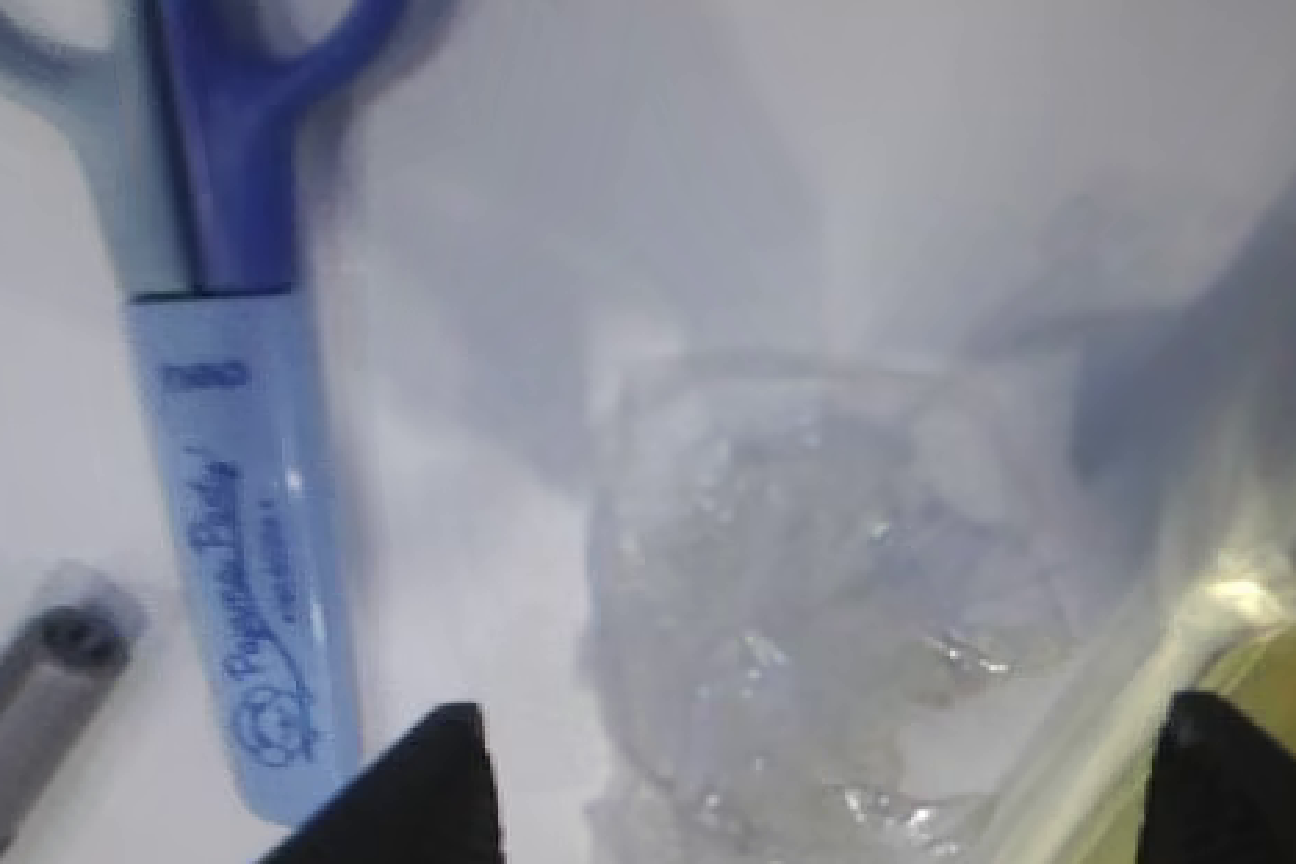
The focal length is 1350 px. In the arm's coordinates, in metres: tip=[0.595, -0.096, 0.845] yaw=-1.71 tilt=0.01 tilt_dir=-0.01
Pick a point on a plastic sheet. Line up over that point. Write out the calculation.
Plastic sheet: at (798, 643)
Going straight down, the gripper lands at: (808, 504)
Error right in the picture ≈ -0.001 m
Error up in the picture ≈ -0.018 m
Picture right, in the arm's axes = (cos(yaw), sin(yaw)) = (cos(-1.71), sin(-1.71)) = (-0.139, -0.990)
Picture up, in the arm's axes = (-sin(yaw), cos(yaw)) = (0.990, -0.139)
Move = error right * picture right + error up * picture up = -0.001 * (-0.139, -0.990) + (-0.018) * (0.990, -0.139) = (-0.018, 0.003) m
Target = tip + move = (0.595, -0.096) + (-0.018, 0.003) = (0.577, -0.093) m
Distance to move = sqrt((-0.018)^2 + 0.003^2) = 0.018 m
Lined up before the move (within 0.02 m)? 0.018 < 0.02, so yes
